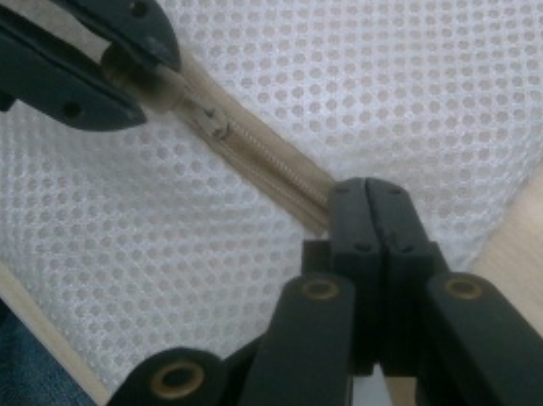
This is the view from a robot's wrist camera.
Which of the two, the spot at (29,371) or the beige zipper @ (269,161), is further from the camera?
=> spot at (29,371)
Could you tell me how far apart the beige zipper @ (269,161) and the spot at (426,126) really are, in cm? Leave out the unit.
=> 3.9
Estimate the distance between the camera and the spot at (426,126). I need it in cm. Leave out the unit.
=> 10.5
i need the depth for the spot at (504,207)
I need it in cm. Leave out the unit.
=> 10.2
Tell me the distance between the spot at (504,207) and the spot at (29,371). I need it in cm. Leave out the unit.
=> 18.9
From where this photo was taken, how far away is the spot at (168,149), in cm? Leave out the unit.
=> 11.1
